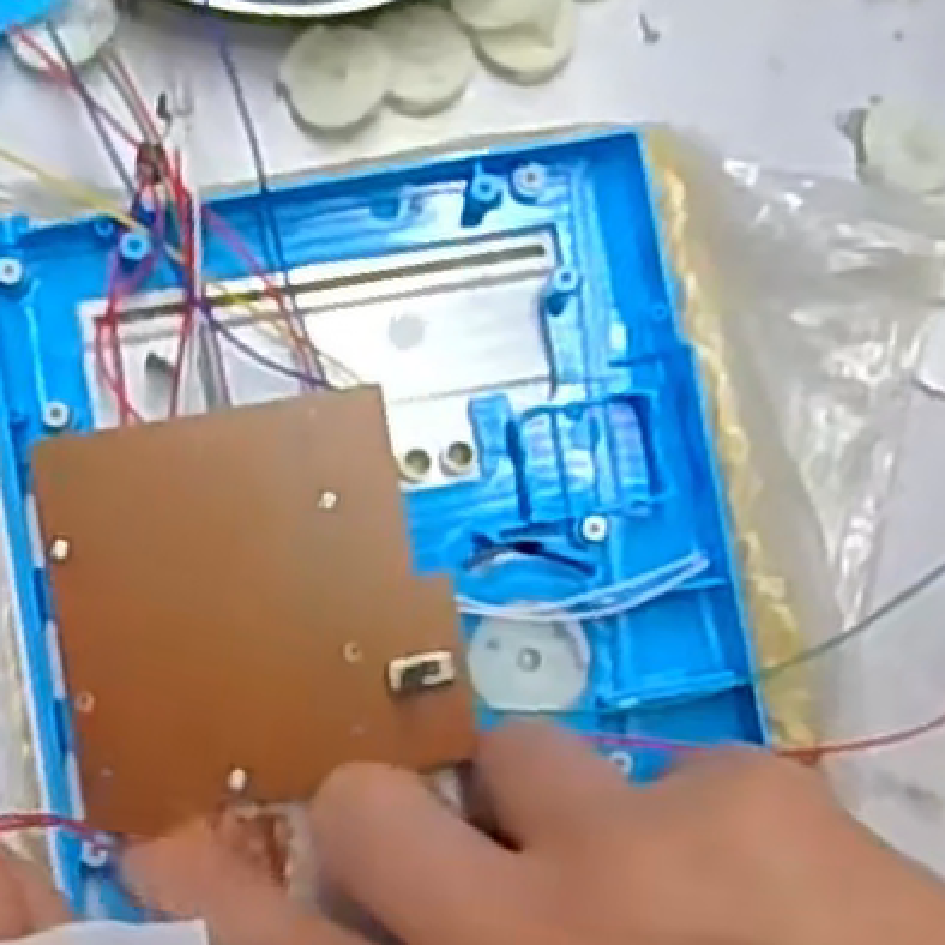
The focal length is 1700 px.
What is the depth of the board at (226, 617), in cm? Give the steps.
Edge pixels: (218, 412), (285, 809)
Actual span ≈ 7.6 cm
Span in the image = sqrt((285 - 218)^2 + (809 - 412)^2) = 403 px
Depth = focal length * actual span / span in the image = 1700 * 7.6 / 403 = 32.1 cm
